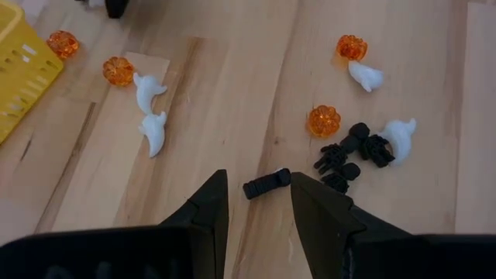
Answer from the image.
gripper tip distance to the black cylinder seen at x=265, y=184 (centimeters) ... 6.2
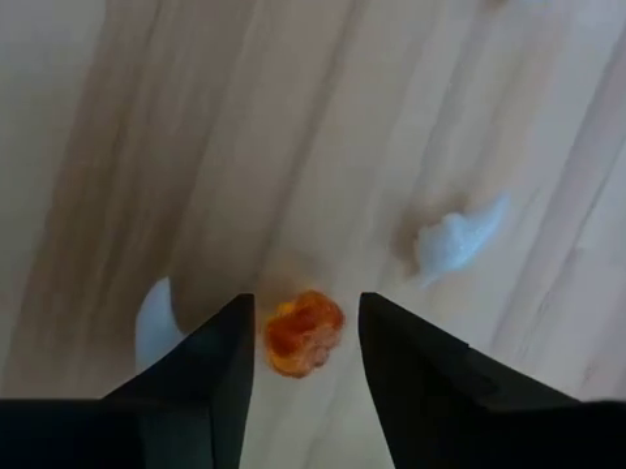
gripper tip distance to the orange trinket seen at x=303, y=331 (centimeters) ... 0.6
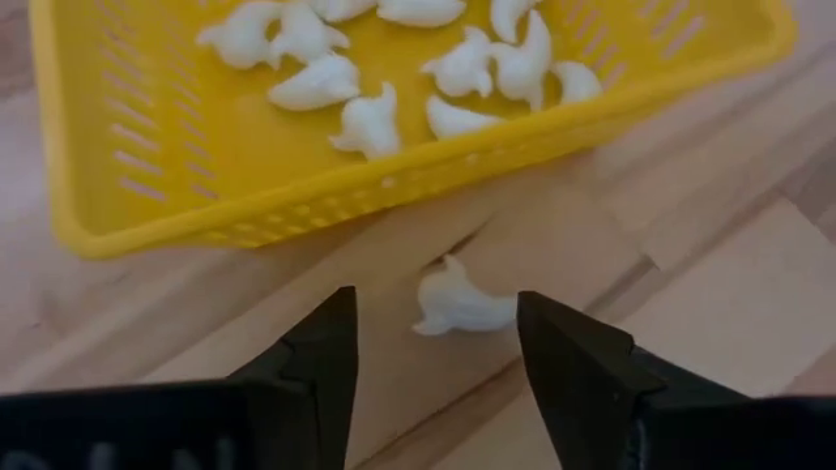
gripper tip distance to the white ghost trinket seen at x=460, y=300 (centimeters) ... 1.9
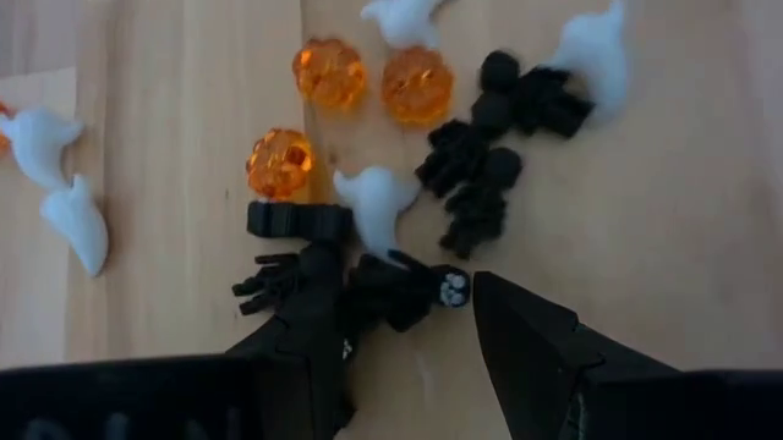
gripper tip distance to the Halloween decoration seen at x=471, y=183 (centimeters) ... 3.4
